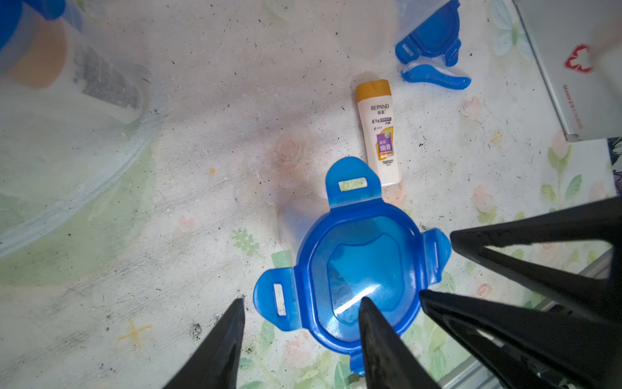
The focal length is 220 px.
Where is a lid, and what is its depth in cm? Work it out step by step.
Location: (357, 269)
Edge pixels: (313, 336), (396, 207)
Apparent size = sqrt((396 - 313)**2 + (336 - 207)**2) = 153 px
Real size ~ 8.2 cm
Distance from the camera = focal length * real size / apparent size = 220 * 8.2 / 153 = 11.8 cm
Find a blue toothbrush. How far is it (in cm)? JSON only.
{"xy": [433, 77], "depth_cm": 29.1}
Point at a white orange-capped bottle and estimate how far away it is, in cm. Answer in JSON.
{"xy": [379, 134], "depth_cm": 26.0}
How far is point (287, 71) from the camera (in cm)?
25.7
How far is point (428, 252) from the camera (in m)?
0.13
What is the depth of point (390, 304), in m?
0.13
